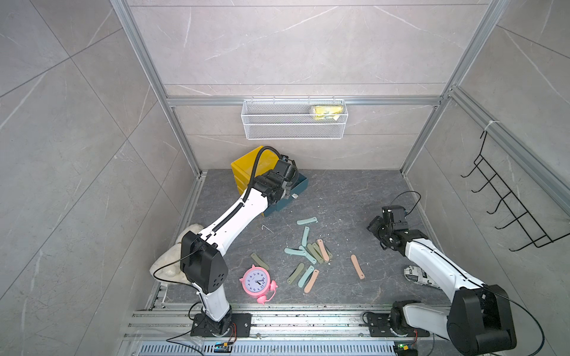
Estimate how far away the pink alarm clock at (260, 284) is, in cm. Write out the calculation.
True size ≈ 14.3 cm
Edges: (246, 270), (273, 297)
Size in the image = √((273 - 246)² + (297 - 270)²) = 38 px
Focal length ≈ 220 px
Distance from the camera = focal length × true size / size in the image = 220 × 14.3 / 38 = 82.8 cm
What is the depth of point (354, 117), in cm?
101.1
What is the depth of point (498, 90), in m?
0.72
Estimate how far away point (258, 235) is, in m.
0.98
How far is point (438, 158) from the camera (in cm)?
100.1
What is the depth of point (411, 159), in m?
1.18
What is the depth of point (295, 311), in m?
0.80
